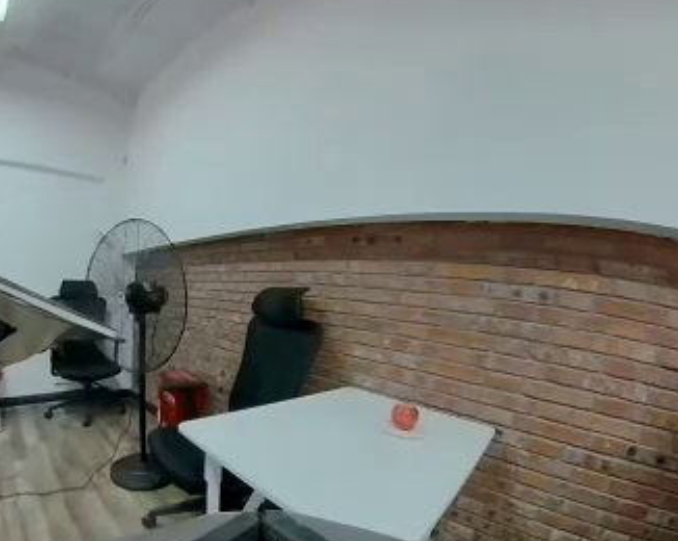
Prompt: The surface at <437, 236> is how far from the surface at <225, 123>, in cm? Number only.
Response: 145.5

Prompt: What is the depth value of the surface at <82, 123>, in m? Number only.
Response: 2.480

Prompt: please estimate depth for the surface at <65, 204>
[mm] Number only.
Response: 2333

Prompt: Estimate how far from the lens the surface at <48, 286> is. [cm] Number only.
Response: 213.4

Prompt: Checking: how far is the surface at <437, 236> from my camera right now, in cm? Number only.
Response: 125.1

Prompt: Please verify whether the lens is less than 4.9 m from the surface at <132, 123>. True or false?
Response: true

